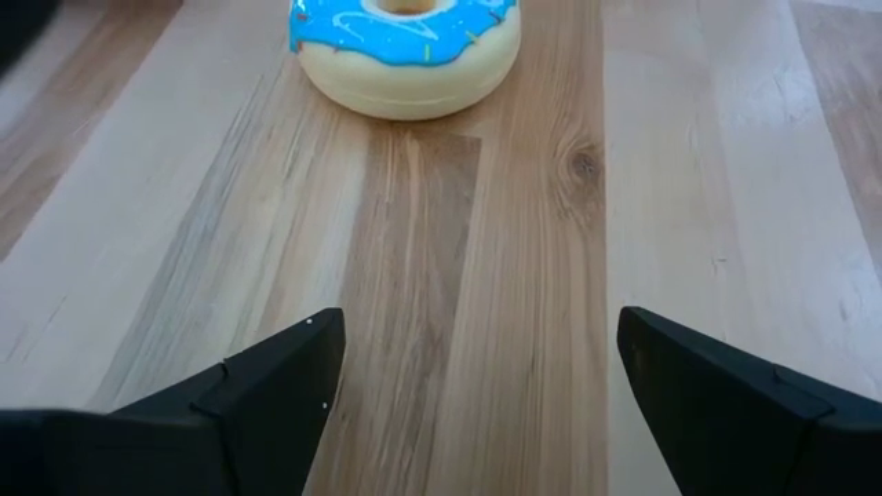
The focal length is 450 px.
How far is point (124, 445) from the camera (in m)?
0.04
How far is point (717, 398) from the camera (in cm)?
7.3
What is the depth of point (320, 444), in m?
0.11
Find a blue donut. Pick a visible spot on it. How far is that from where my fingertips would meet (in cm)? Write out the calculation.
Where the fingertips would meet: at (486, 331), depth ≈ 11.0 cm
Blue donut: at (423, 39), depth ≈ 13.4 cm
Ahead = object depth − fingertip depth = 13.4 − 11.0 = 2.4 cm
Right of the fingertips ≈ -1.6 cm
Down from the fingertips ≈ -8.3 cm
Distance = √(ahead² + right² + down²) = √(2.4² + (-1.6)² + (-8.3)²) = 8.8 cm
